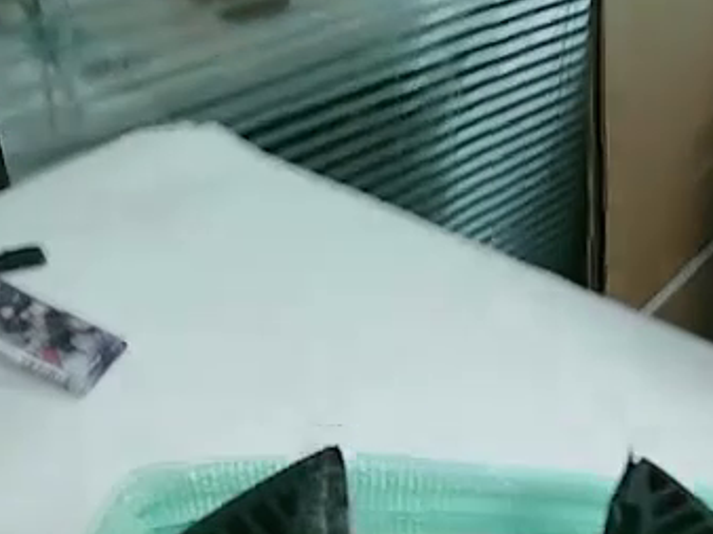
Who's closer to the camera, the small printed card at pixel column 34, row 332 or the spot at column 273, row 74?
The small printed card at pixel column 34, row 332
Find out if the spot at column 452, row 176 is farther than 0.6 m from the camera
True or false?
True
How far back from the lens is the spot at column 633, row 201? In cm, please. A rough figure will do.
119 cm
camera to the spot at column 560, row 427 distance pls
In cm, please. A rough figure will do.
48 cm
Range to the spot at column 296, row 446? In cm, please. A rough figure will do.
47 cm
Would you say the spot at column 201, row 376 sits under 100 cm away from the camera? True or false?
True
